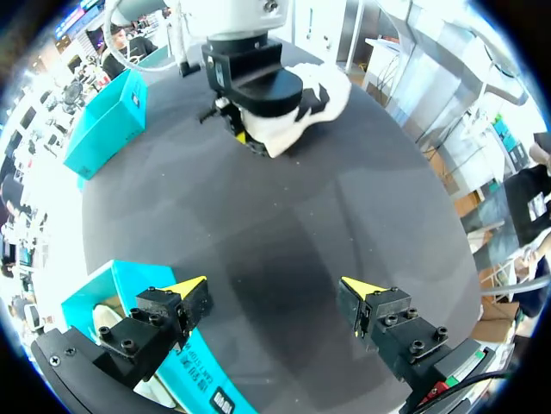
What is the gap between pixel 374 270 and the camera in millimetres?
276

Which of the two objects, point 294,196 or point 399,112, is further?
point 399,112

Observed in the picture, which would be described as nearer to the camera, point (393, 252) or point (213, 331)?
point (213, 331)

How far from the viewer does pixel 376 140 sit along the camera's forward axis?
358 millimetres

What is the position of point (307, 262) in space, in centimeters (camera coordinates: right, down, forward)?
(5.5, 8.4, 28.6)

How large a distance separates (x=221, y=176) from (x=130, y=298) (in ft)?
0.878

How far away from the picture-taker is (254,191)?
0.327 m

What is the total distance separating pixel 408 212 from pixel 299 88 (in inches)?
12.65

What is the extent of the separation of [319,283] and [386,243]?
0.476 feet

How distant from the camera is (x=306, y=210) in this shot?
314 millimetres

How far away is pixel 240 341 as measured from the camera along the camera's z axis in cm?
24.7

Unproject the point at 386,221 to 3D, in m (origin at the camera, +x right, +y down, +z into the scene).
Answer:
(0.215, 0.020, 0.301)

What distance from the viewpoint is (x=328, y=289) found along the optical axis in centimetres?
27.1

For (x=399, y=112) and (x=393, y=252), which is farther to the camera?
(x=399, y=112)

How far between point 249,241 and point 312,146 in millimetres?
228

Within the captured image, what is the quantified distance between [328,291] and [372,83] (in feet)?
4.540

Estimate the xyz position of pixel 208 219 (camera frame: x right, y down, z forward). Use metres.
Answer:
(-0.118, 0.015, 0.315)

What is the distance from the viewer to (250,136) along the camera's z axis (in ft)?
0.947

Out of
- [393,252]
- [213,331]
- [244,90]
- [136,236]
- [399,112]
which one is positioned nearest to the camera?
[244,90]

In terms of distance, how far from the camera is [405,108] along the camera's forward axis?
522 mm

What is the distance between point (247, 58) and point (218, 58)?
28 millimetres

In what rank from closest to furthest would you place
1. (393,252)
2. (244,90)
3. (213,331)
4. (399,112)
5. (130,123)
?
1. (244,90)
2. (213,331)
3. (393,252)
4. (130,123)
5. (399,112)

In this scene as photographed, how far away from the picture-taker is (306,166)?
34.0 centimetres
